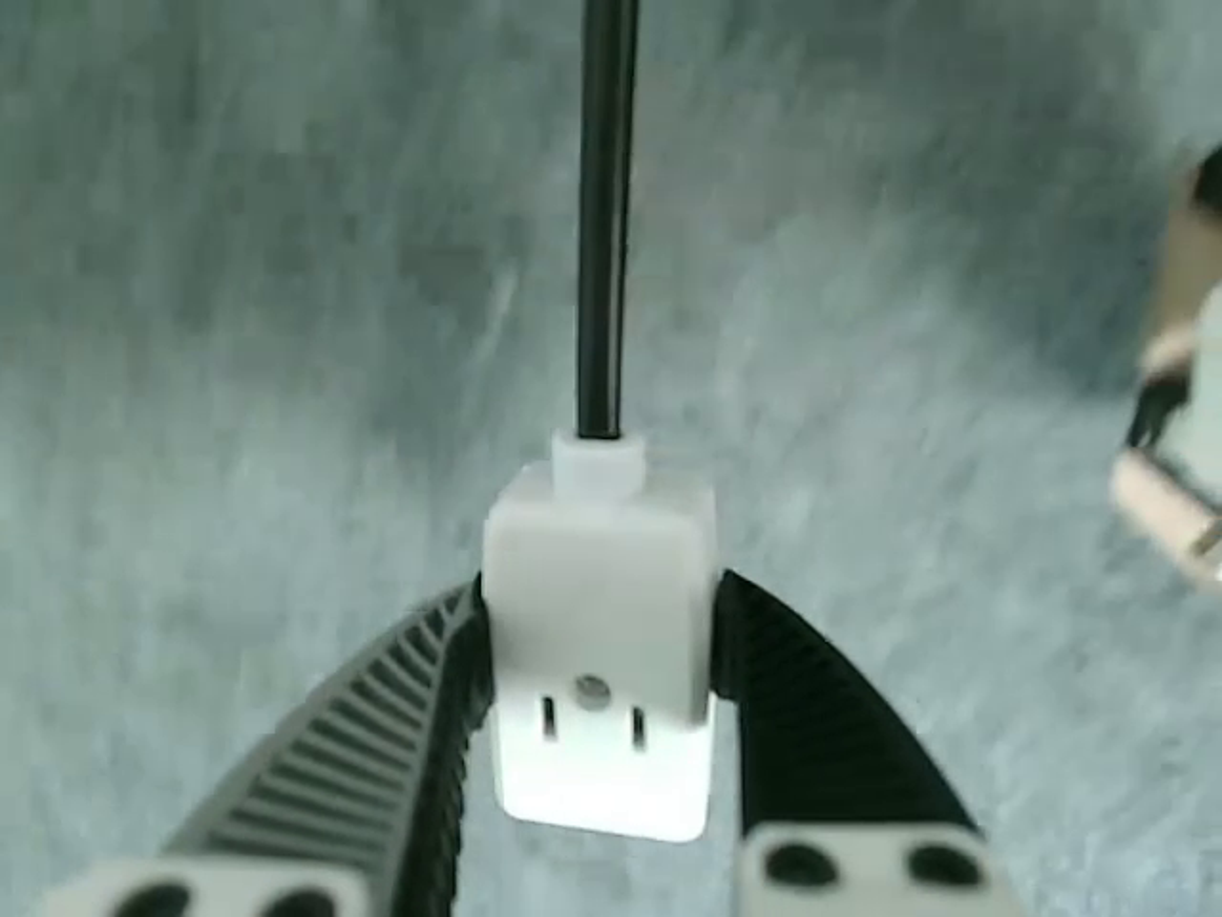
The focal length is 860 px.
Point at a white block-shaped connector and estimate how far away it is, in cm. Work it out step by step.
Pixel: (600, 539)
Edges: (492, 633), (711, 641)
Size in pixels = sqrt((711 - 492)^2 + (641 - 633)^2) = 219 px
Physical size ≈ 2.9 cm
Distance = focal length * physical size / size in pixels = 860 * 2.9 / 219 = 11.4 cm
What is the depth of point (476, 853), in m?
0.233
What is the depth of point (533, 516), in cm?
11.0
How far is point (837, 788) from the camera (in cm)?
8.4
